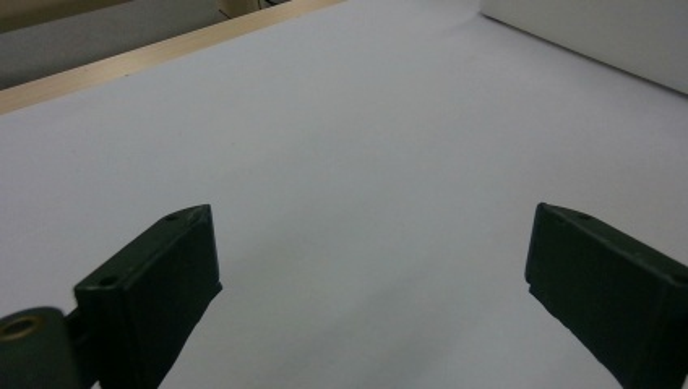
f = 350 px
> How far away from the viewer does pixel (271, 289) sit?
Pixel (271, 289) sits about 7.6in away.
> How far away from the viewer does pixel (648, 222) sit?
Pixel (648, 222) sits about 8.7in away.
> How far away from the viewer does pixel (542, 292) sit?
Pixel (542, 292) sits about 3.7in away.
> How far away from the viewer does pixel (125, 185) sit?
Pixel (125, 185) sits about 9.6in away.
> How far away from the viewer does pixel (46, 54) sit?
Pixel (46, 54) sits about 67.8in away.
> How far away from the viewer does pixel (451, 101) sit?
Pixel (451, 101) sits about 12.2in away.
